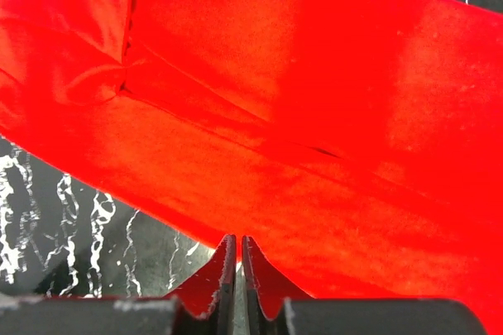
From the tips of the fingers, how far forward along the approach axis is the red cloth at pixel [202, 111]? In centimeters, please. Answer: about 14.9 centimeters
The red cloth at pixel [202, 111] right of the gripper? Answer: no
